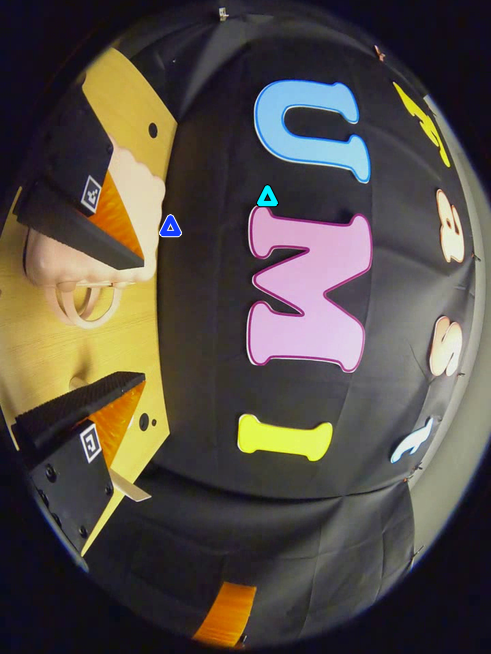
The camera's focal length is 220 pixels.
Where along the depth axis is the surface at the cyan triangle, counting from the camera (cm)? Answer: 42.2
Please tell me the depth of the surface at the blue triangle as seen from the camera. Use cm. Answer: 54.6
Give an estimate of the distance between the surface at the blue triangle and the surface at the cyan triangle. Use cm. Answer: 32.2
